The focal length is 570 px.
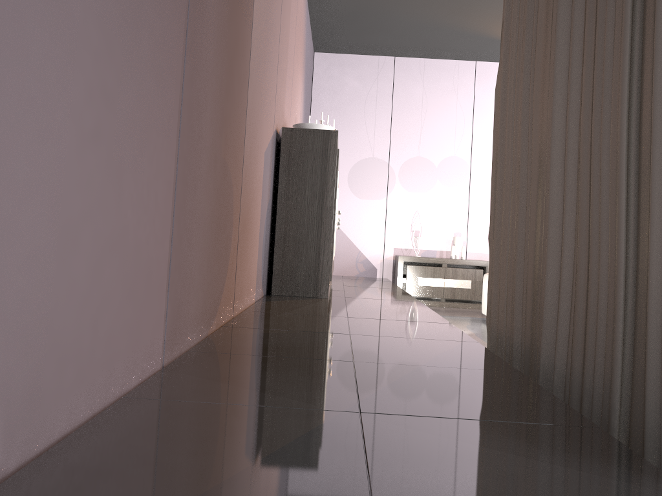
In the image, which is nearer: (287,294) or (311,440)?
(311,440)

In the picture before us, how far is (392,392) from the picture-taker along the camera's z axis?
137 centimetres

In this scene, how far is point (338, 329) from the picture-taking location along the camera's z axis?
2322 millimetres

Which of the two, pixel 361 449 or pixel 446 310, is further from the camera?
pixel 446 310

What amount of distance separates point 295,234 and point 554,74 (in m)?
2.04

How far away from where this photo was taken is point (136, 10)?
1.17 m

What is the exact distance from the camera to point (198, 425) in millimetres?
1050

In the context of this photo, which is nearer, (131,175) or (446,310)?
(131,175)

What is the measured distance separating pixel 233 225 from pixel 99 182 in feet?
4.45

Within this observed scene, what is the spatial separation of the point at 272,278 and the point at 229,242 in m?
1.35

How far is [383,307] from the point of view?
3.30 m

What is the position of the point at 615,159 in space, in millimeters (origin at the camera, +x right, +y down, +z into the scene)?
(754, -161, 1520)

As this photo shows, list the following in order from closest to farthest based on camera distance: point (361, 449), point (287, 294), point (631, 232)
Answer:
point (361, 449) < point (631, 232) < point (287, 294)

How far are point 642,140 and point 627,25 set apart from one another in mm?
316

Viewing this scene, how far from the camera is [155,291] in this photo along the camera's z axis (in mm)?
1403

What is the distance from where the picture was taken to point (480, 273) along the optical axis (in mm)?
6526

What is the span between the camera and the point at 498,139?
261 centimetres

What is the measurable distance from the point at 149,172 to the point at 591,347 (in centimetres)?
127

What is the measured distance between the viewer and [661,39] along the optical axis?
1.32 meters

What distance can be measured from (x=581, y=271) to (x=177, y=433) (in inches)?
48.6

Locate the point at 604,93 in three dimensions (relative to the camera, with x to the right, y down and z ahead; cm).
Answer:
(77, -35, 160)

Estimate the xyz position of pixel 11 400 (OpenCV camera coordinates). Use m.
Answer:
(-0.44, 0.25, 0.80)

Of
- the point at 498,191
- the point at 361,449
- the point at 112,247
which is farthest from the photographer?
the point at 498,191
